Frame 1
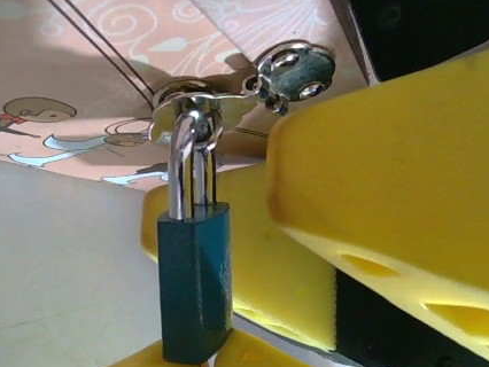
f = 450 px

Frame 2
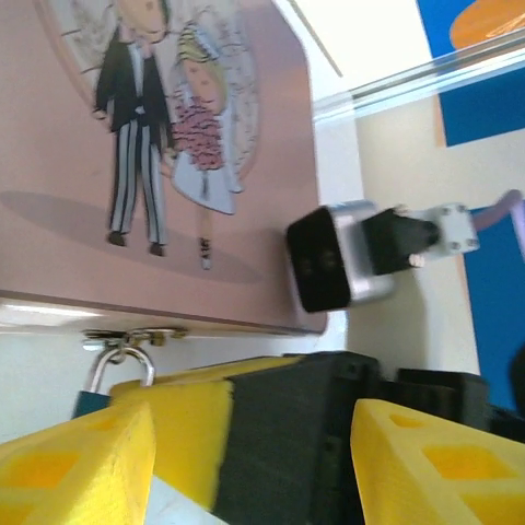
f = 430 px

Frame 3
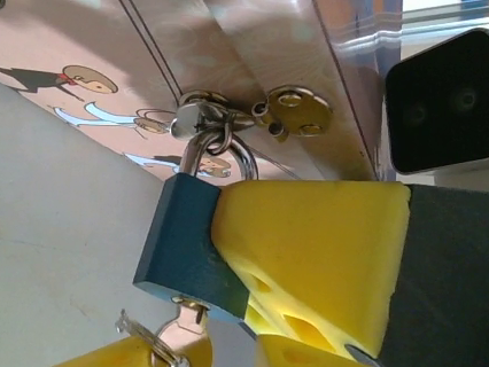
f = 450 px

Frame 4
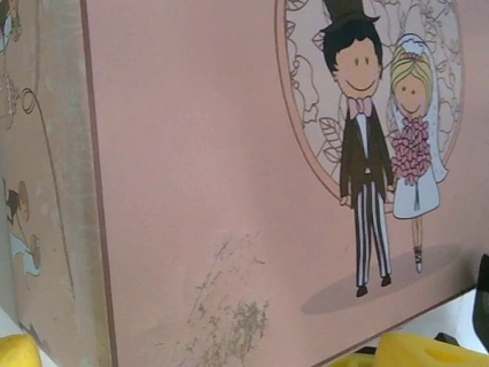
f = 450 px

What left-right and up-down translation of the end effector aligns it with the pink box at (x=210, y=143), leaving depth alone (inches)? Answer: Right 0.0 in and up 1.3 in
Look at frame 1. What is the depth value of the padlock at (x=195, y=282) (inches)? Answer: 3.0 in
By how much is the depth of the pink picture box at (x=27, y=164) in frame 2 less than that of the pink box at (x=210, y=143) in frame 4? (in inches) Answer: 1.0 in
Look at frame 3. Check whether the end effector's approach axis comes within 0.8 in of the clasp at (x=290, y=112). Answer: No
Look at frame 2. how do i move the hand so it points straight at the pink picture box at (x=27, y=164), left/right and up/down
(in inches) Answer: Left 1.9 in and up 2.0 in
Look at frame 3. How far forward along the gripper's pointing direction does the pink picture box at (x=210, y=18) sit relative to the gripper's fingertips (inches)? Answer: 0.3 in
